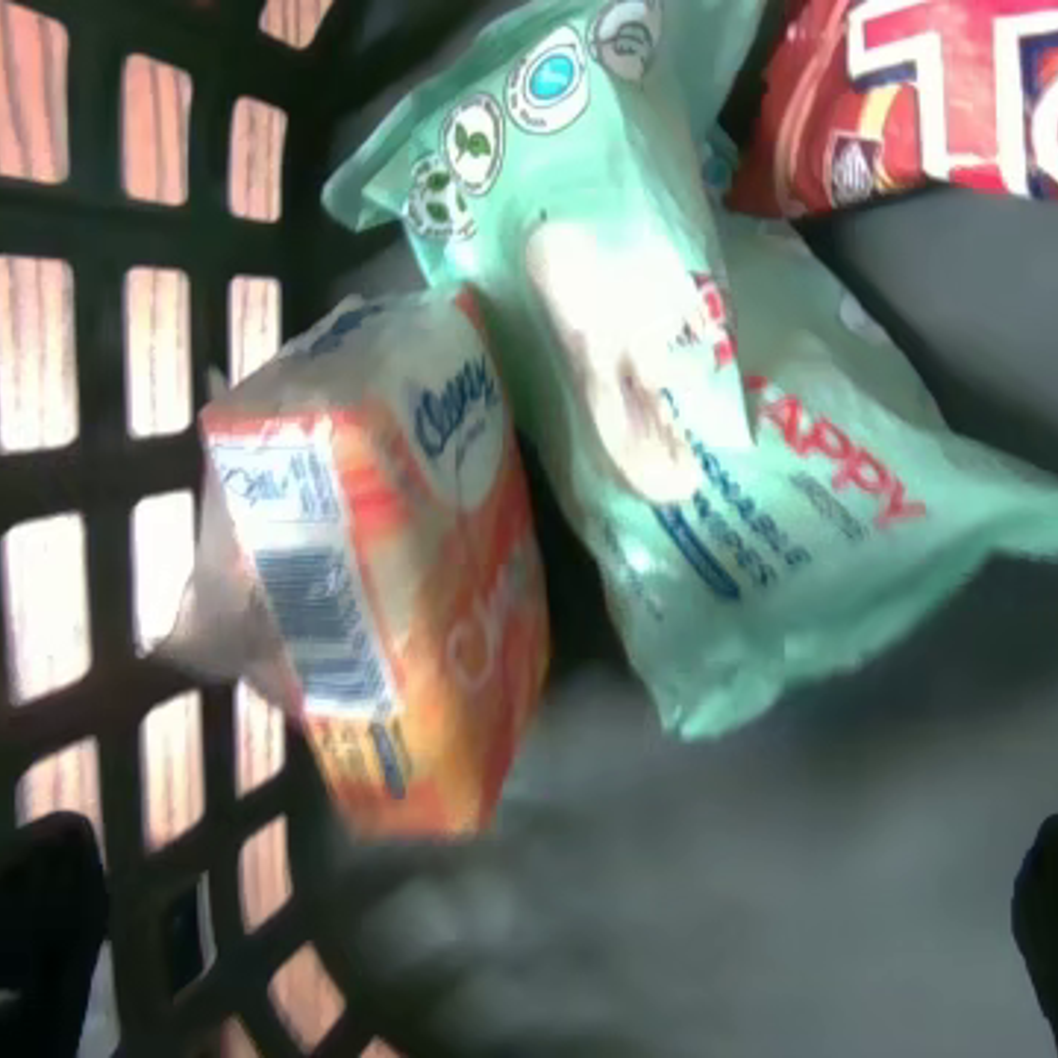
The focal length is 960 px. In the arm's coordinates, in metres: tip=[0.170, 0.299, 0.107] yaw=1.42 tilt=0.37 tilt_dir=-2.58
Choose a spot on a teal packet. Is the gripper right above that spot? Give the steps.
Teal packet: pixel (774, 574)
Where the gripper would land: (636, 696)
Offset right in the picture ~ 0.020 m
Offset up in the picture ~ 0.021 m
Picture right, in the arm's axes = (cos(yaw), sin(yaw)) = (cos(1.42), sin(1.42)) = (0.150, 0.989)
Picture up, in the arm's axes = (-sin(yaw), cos(yaw)) = (-0.989, 0.150)
Move = offset right * picture right + offset up * picture up = 0.020 * (0.150, 0.989) + 0.021 * (-0.989, 0.150) = (-0.018, 0.023) m
Target = tip + move = (0.170, 0.299) + (-0.018, 0.023) = (0.152, 0.322) m
Length of the move = sqrt((-0.018)**2 + 0.023**2) = 0.029 m
Lined up (within 0.02 m)? 0.029 >= 0.02, so no
